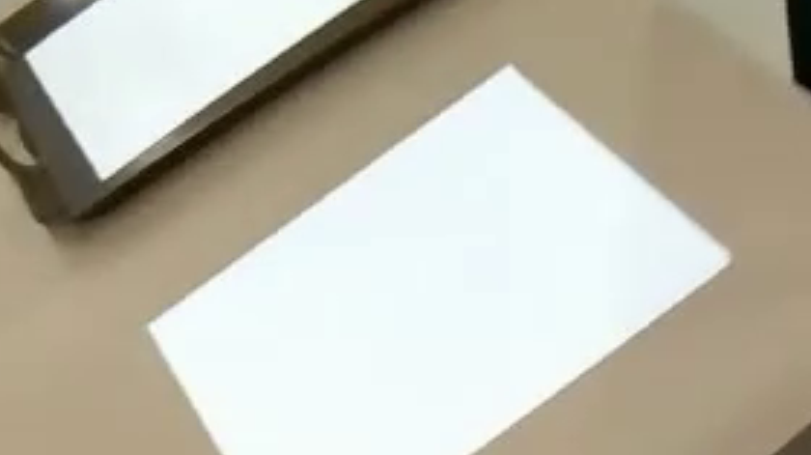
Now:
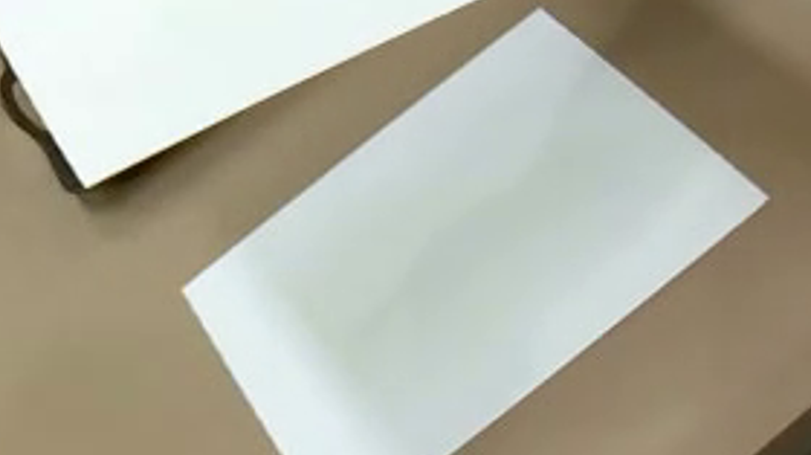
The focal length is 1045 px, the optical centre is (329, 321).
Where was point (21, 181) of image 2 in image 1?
out of view
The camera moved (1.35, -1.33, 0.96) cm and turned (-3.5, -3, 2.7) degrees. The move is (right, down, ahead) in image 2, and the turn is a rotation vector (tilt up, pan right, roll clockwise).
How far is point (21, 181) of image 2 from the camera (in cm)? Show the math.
In image 1: out of view, so can't triangulate
Estimated depth ≈ 78.9 cm
